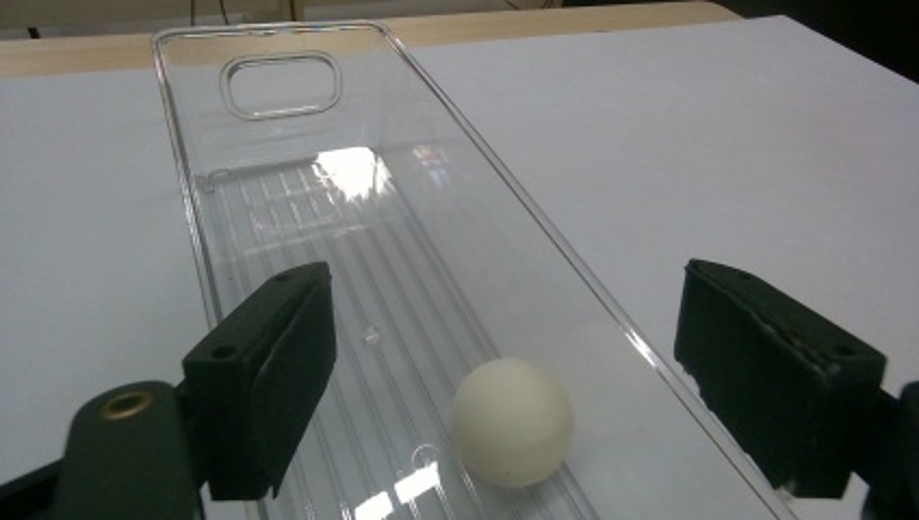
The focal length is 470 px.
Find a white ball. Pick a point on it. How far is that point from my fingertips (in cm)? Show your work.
Where the fingertips would meet: pixel (499, 291), depth ≈ 11.4 cm
White ball: pixel (512, 425), depth ≈ 14.5 cm
Forward = object depth - fingertip depth = 14.5 - 11.4 = 3.1 cm
Right of the fingertips ≈ 0.7 cm
Down from the fingertips ≈ 4.4 cm
Straight-line distance = sqrt(forward^2 + right^2 + down^2) = sqrt(3.1^2 + 0.7^2 + 4.4^2) = 5.4 cm
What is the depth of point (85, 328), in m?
0.184
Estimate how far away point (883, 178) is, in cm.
34.8
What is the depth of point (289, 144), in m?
0.260
